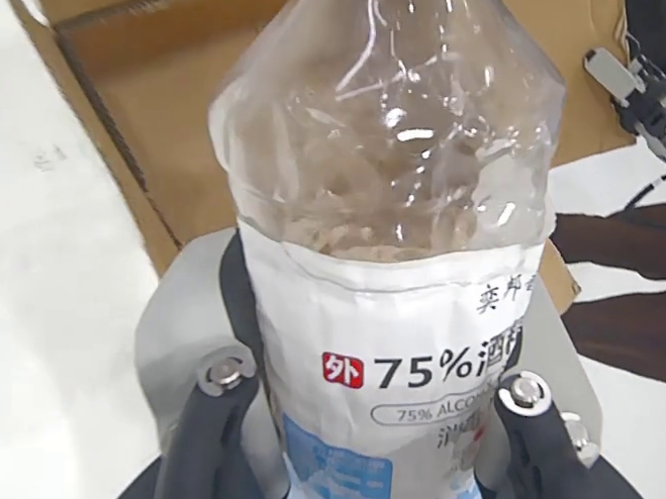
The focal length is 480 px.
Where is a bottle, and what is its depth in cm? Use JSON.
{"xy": [384, 131], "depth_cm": 7.2}
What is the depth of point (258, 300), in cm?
9.6
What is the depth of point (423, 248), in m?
0.076
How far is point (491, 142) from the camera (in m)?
0.075
